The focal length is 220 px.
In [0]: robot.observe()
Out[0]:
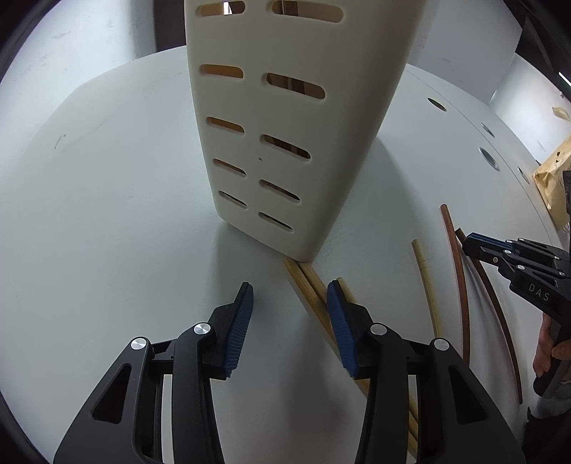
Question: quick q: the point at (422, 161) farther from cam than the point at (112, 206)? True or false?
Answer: True

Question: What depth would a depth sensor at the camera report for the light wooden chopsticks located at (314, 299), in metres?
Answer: 0.127 m

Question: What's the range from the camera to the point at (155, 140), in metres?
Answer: 0.183 m

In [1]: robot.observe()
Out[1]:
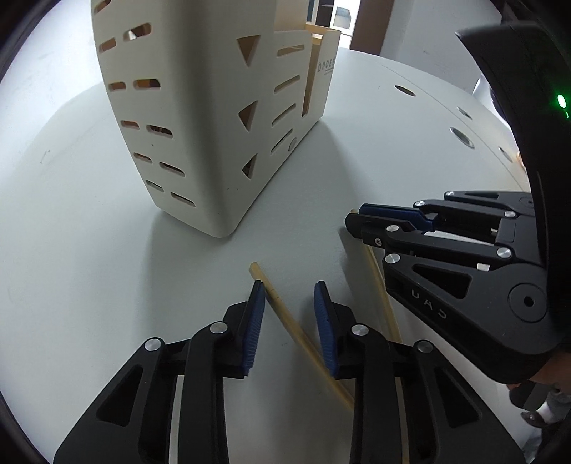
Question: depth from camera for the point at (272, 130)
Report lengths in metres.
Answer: 0.133 m

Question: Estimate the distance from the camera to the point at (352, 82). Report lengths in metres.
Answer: 0.347 m

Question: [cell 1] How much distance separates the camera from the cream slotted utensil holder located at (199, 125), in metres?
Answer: 0.074 m

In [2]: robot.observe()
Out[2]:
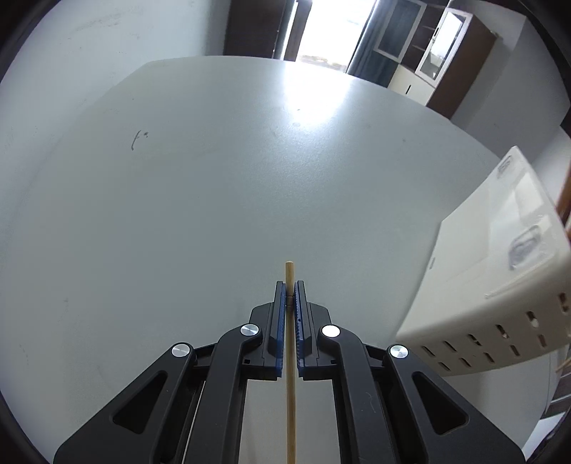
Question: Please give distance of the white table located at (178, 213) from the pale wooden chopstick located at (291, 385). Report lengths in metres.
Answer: 0.164 m

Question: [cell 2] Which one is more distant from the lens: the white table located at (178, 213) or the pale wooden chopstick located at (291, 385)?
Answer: The white table

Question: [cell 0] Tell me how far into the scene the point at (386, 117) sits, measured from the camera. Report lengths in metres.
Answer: 0.263 m

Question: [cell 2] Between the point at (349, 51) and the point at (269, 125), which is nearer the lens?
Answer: The point at (269, 125)

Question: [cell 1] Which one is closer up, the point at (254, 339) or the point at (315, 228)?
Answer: The point at (254, 339)

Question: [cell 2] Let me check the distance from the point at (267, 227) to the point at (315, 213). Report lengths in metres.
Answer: 0.052 m

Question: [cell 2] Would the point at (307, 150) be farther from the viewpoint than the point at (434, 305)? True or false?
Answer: True

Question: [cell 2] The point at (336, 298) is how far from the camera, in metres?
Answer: 0.172 m

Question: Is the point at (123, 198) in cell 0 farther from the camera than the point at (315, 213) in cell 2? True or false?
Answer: False

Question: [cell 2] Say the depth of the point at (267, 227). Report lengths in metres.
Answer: 0.193 m

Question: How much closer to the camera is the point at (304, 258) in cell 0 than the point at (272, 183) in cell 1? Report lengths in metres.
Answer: 0.039 m

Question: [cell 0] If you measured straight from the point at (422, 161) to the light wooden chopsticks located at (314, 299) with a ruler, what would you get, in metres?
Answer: 0.216 m

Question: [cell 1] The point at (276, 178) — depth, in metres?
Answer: 0.176 m

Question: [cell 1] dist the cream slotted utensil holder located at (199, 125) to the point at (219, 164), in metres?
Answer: 0.024 m

